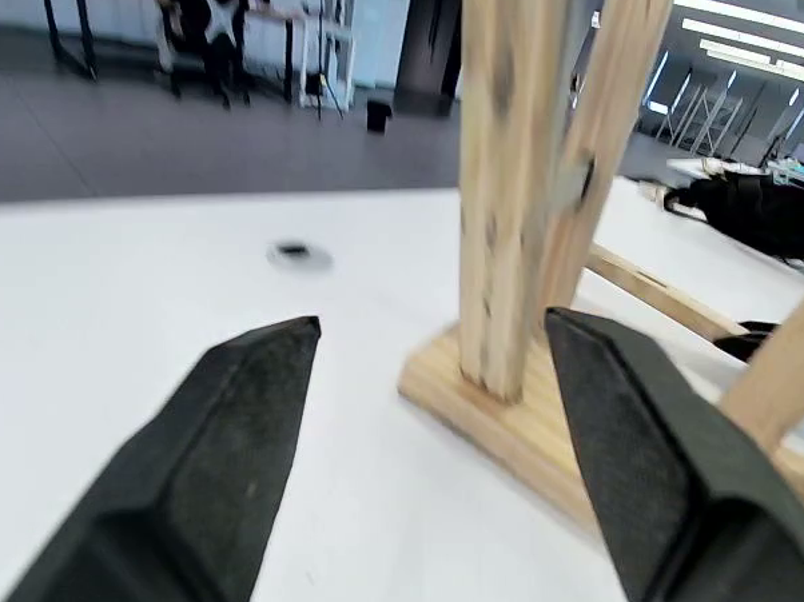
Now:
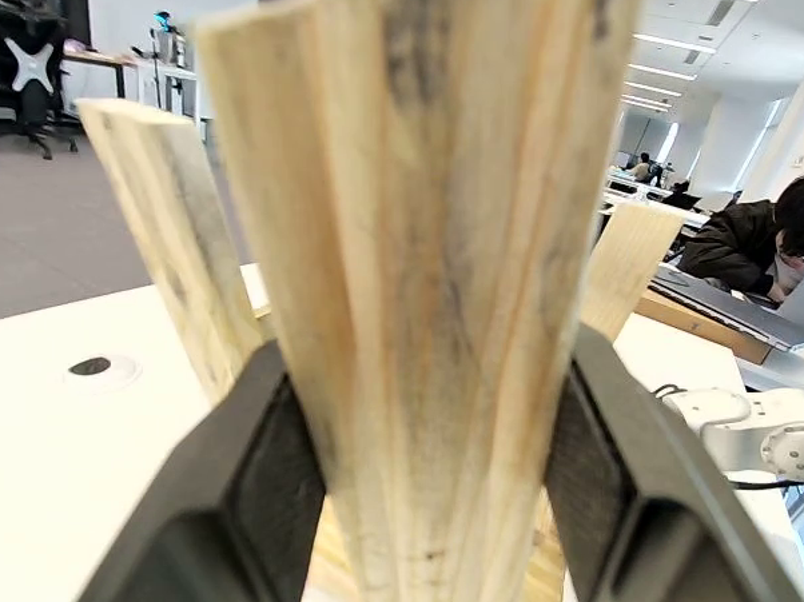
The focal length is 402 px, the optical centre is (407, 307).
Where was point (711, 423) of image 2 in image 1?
out of view
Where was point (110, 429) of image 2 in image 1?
[311, 302]
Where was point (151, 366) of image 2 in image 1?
[340, 258]
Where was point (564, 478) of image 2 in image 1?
on the gripper
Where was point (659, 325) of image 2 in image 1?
out of view
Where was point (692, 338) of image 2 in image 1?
out of view
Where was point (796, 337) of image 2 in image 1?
out of view
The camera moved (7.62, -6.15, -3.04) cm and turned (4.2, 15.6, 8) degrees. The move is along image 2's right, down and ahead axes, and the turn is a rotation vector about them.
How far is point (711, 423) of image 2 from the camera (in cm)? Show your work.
Match in image 1: out of view, so can't triangulate
Estimated depth ~ 32.2 cm
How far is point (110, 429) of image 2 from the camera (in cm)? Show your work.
Match in image 1: (311, 302)
Lens distortion: small
Without the rotation = (311, 302) rotated by (-4.2, -15.6, -8) degrees = (186, 356)
Disparity in x = 186 - 110 = 76 px
Pixels from centre = 186 - 407 = -221 px
Depth = (focal length * move right - pixels from centre * move ahead) / disparity = (402 * 7.62 - (-221) * (-3.04)) / 76 = (3063.24 - 671.84) / 76 = 2391.4 / 76 = 31.5 cm
